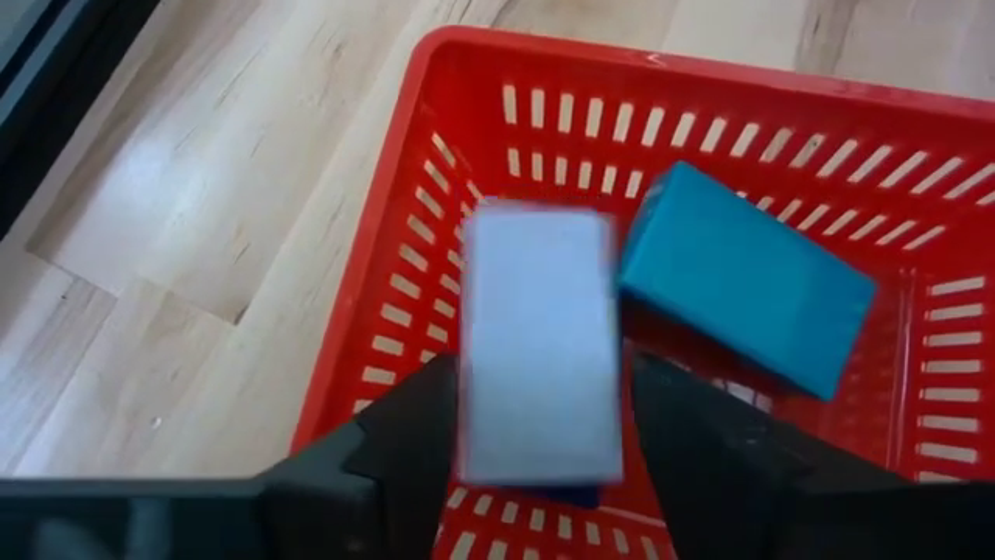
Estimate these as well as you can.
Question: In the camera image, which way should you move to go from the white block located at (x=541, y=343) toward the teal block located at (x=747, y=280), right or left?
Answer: right

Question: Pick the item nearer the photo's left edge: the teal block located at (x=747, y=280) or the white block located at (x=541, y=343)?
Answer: the white block

